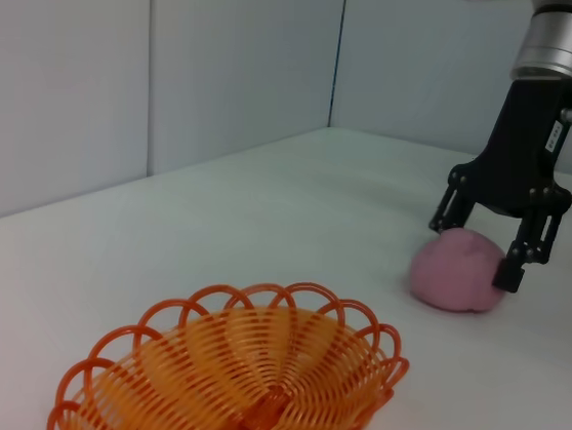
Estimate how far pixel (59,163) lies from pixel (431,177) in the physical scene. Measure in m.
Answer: approx. 0.408 m
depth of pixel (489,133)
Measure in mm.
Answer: approx. 824 mm
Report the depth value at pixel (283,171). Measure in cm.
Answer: approx. 69.2 cm
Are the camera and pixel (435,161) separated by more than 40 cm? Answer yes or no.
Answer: yes
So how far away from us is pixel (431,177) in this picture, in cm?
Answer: approx. 72.5 cm
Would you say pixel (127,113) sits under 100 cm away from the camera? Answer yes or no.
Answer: yes
